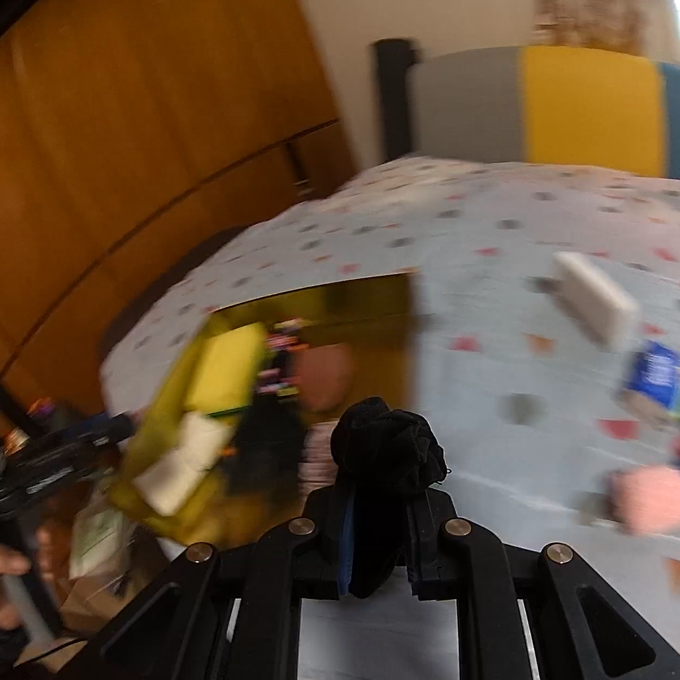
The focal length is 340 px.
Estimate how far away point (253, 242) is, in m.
0.687
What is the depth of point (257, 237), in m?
0.700
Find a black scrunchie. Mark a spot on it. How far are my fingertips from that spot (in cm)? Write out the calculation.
Where the fingertips would meet: pixel (379, 466), depth ~ 12.9 cm
Black scrunchie: pixel (389, 451), depth ~ 9.2 cm
Forward = object depth - fingertip depth = 9.2 - 12.9 = -3.7 cm
Right of the fingertips ~ 0.2 cm
Down from the fingertips ~ -1.5 cm
Total distance = sqrt(forward**2 + right**2 + down**2) = sqrt((-3.7)**2 + 0.2**2 + (-1.5)**2) = 4.0 cm
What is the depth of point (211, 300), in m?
0.548
